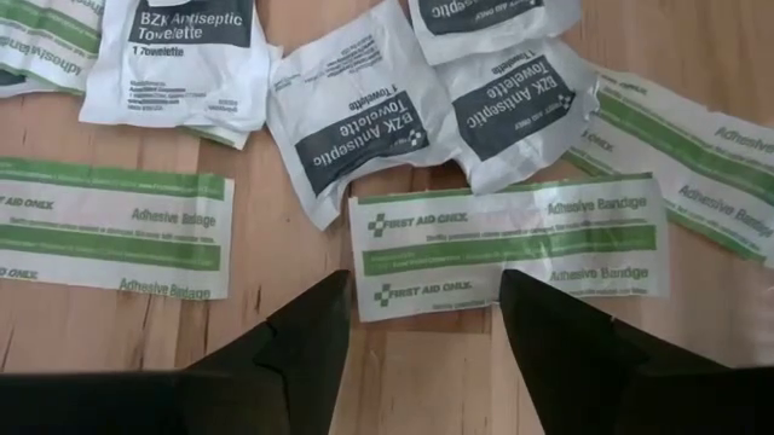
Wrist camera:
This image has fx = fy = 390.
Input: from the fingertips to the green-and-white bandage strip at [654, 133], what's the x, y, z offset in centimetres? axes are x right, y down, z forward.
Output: 6.8, -4.4, 0.8
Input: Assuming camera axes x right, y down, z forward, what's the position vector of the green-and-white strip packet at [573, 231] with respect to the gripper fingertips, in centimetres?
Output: 4.2, -1.4, 0.5
